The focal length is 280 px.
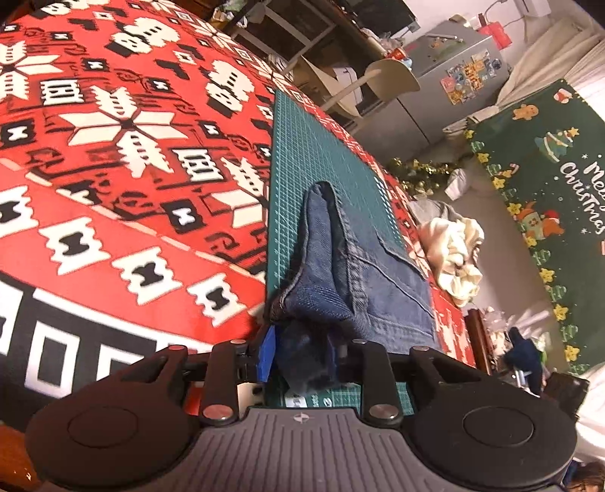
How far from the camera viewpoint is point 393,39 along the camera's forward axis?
143.2 centimetres

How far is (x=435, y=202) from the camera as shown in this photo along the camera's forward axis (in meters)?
0.656

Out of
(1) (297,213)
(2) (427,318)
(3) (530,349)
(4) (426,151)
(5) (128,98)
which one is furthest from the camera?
(4) (426,151)

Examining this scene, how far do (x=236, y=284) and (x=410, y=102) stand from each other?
69.26 inches

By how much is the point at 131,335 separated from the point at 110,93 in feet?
0.595

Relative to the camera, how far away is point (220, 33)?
1.144 feet

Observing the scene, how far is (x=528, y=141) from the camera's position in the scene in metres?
1.048

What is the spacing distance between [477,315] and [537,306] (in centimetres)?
45.4

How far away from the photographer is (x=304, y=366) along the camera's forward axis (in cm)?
14.6

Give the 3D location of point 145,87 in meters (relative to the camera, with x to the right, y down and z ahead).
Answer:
(-0.135, -0.152, 0.179)

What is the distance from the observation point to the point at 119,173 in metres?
0.139

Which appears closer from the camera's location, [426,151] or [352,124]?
[352,124]

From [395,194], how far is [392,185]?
0.127 feet

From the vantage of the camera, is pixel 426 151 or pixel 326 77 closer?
pixel 326 77

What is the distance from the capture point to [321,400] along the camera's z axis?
0.180m

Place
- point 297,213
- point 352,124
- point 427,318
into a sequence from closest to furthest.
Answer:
point 297,213
point 427,318
point 352,124

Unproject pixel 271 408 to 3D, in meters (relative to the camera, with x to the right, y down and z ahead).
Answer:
(-0.007, 0.034, 0.061)

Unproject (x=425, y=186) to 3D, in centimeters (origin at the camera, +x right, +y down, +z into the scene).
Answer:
(78.1, -49.4, 160.9)

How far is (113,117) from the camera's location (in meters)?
0.146

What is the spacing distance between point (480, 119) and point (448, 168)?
389 millimetres

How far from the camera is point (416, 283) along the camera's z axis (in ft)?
1.100

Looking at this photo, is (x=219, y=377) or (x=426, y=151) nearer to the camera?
(x=219, y=377)

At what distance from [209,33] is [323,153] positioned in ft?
0.929
